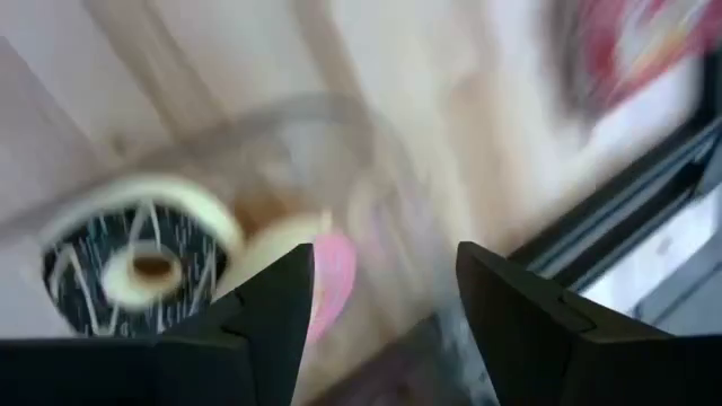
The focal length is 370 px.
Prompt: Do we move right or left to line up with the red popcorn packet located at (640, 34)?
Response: right

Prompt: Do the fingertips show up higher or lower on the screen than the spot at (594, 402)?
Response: higher

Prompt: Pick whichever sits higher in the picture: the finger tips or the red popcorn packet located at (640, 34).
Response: the red popcorn packet located at (640, 34)

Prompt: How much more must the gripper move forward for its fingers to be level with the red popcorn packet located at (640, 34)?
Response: about 7.4 in

